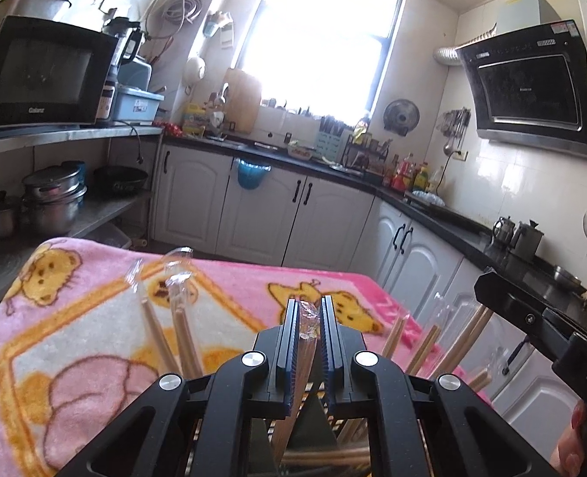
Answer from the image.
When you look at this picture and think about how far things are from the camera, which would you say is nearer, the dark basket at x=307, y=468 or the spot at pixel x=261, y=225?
the dark basket at x=307, y=468
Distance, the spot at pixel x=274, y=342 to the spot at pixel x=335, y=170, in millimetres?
1593 mm
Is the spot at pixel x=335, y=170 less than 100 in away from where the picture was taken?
yep
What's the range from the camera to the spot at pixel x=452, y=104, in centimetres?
165 cm
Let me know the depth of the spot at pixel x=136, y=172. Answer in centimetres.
126 cm
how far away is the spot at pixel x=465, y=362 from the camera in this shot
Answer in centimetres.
59 cm
